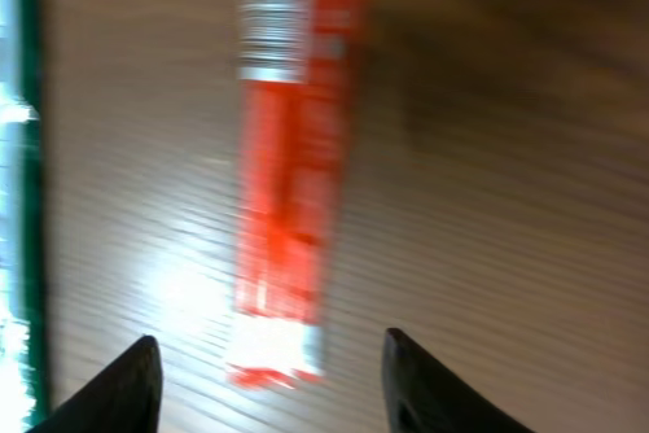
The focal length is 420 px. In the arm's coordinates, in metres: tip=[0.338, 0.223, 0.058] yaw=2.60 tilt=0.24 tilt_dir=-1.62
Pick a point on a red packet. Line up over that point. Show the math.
Red packet: at (286, 179)
Where the gripper would land: (283, 272)
Gap right in the image: about 0.000 m
Gap up in the image: about 0.035 m
Image right, in the arm's axes = (cos(yaw), sin(yaw)) = (cos(2.60), sin(2.60)) = (-0.857, 0.516)
Image up, in the arm's axes = (-sin(yaw), cos(yaw)) = (-0.516, -0.857)
Move = gap right * image right + gap up * image up = 0.000 * (-0.857, 0.516) + 0.035 * (-0.516, -0.857) = (-0.018, -0.030) m
New position = tip + move = (0.338, 0.223) + (-0.018, -0.030) = (0.320, 0.193) m
Length of the move = sqrt((-0.018)^2 + (-0.030)^2) = 0.035 m
Lined up already (within 0.02 m)? 0.035 >= 0.02, so no
